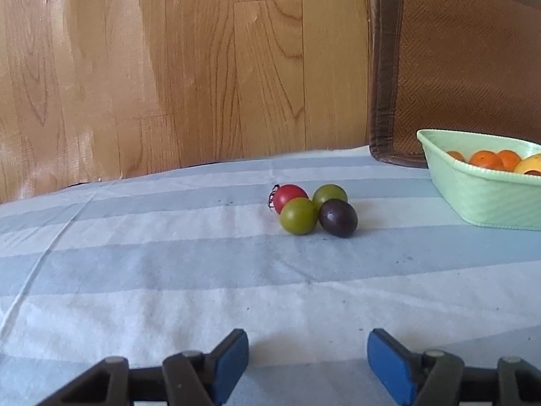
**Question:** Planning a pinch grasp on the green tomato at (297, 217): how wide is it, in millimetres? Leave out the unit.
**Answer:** 27

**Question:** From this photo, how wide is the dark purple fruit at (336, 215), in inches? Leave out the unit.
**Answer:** 1.1

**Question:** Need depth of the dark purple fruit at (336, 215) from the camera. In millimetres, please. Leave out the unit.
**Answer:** 247

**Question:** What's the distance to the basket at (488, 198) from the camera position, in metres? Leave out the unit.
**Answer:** 0.251

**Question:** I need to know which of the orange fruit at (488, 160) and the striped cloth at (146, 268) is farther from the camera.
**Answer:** orange fruit

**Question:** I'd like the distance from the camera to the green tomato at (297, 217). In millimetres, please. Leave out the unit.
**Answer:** 251

